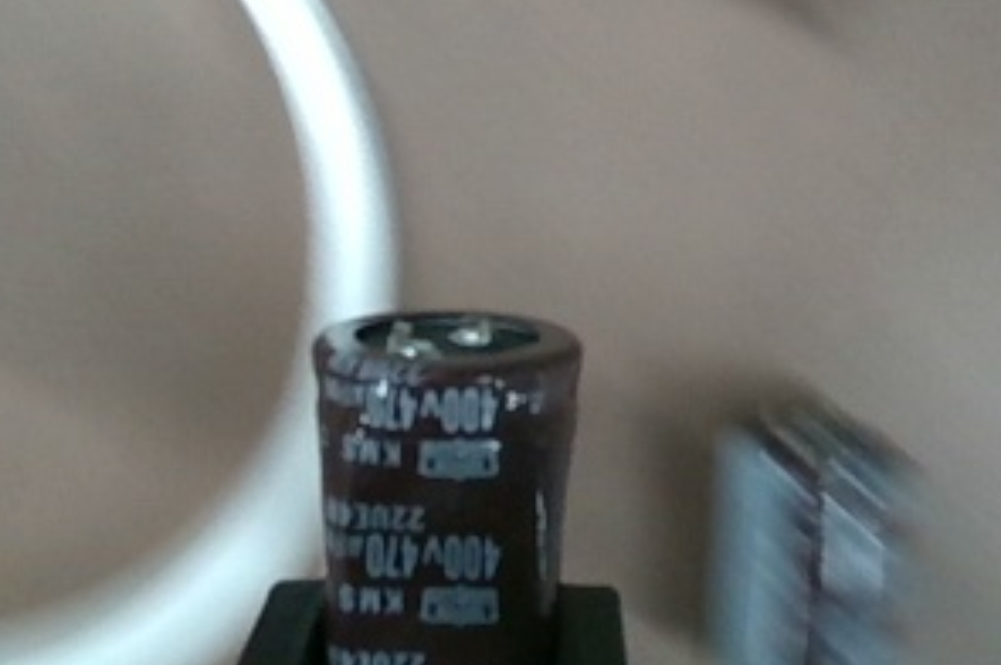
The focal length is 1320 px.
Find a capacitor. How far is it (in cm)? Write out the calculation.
Pixel: (439, 402)
Opposite edges: (327, 612), (551, 612)
Size in the image = 551 - 327 = 224 px
Actual size ≈ 2.4 cm
Depth = focal length × actual size / size in the image = 1320 × 2.4 / 224 = 14.1 cm
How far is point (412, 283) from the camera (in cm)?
23.1
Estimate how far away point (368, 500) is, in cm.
13.9
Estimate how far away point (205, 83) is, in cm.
22.5
